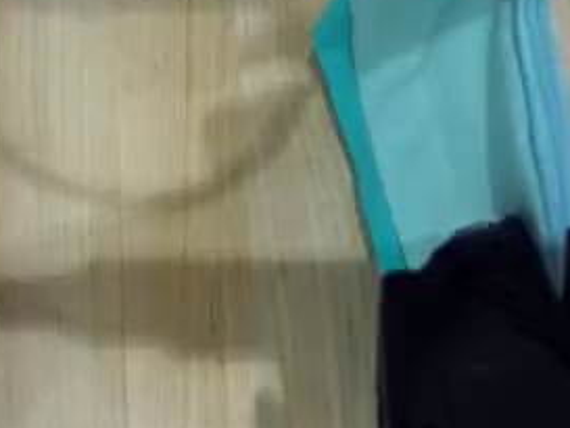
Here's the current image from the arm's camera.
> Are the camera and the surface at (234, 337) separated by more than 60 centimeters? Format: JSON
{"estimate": false}
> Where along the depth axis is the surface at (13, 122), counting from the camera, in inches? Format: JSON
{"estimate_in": 12}
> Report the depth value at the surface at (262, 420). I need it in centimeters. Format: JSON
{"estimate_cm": 27}
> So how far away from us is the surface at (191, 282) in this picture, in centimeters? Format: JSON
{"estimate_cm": 28}
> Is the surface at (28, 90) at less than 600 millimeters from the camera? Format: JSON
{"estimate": true}
